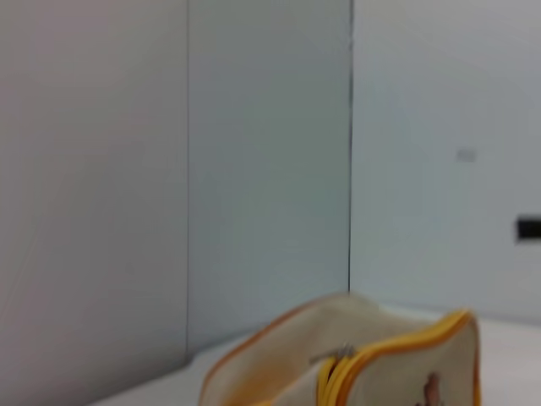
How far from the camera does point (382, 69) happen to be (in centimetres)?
90.2

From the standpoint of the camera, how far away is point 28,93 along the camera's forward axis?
1.487 ft

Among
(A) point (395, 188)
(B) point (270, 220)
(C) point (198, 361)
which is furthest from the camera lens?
(A) point (395, 188)

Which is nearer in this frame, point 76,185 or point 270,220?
point 76,185

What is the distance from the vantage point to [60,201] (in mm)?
481

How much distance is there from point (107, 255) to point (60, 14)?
0.23 m

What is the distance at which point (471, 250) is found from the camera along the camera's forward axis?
836 mm

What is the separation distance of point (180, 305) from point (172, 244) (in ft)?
0.25

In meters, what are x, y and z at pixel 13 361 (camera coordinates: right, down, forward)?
(-0.220, 0.137, 0.456)

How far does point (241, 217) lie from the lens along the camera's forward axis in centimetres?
69.7

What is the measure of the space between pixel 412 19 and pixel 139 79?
0.53 metres

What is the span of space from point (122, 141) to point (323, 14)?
0.47 metres

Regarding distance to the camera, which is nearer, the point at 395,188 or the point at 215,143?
the point at 215,143

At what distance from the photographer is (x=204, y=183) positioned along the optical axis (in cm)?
63.6

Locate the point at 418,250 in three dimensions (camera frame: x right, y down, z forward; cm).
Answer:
(26.2, 7.7, 87.9)

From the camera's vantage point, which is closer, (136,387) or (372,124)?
(136,387)

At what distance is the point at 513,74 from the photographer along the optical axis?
799 millimetres

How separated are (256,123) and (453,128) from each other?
13.51 inches

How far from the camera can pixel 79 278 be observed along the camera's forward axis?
0.50 metres

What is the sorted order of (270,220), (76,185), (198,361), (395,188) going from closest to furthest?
(76,185), (198,361), (270,220), (395,188)

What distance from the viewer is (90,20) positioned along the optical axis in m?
0.50

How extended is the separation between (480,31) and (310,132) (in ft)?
1.01

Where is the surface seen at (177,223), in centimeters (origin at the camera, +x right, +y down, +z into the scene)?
(-10.2, 2.2, 60.0)
